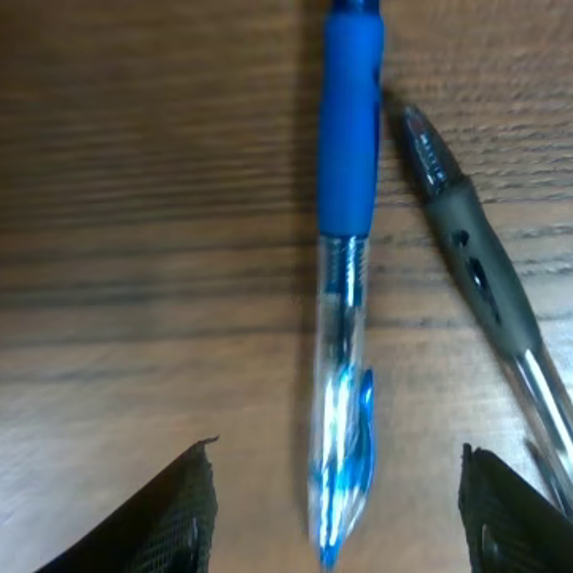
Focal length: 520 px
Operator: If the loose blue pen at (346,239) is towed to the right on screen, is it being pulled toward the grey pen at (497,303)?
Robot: Yes.
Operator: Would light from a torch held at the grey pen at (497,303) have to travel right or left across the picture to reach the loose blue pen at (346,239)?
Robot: Left.
